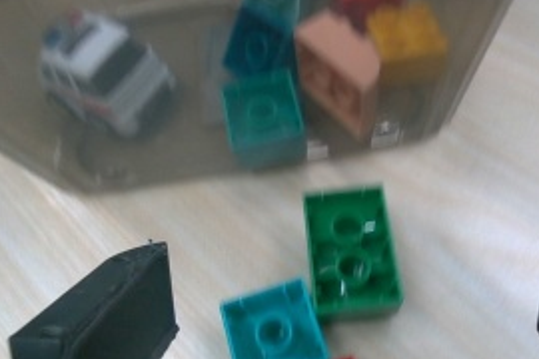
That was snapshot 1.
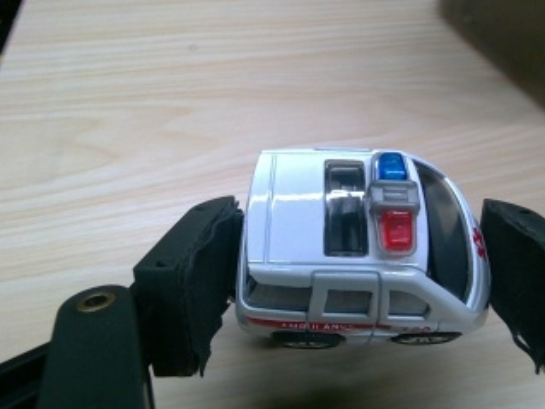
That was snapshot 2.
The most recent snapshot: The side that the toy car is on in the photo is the right.
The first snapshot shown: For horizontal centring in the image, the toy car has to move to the right.
